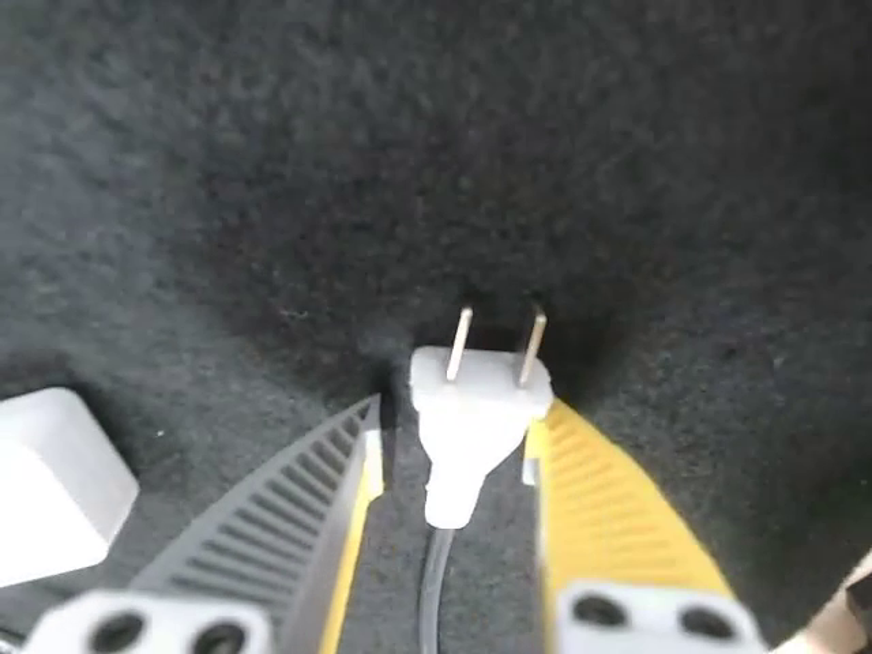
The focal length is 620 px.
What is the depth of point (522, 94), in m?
0.103
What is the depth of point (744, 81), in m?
0.103
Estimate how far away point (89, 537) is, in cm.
13.4
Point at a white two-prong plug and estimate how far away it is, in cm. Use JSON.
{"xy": [477, 409], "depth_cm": 11.7}
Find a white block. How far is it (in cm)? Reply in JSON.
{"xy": [48, 491], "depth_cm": 12.6}
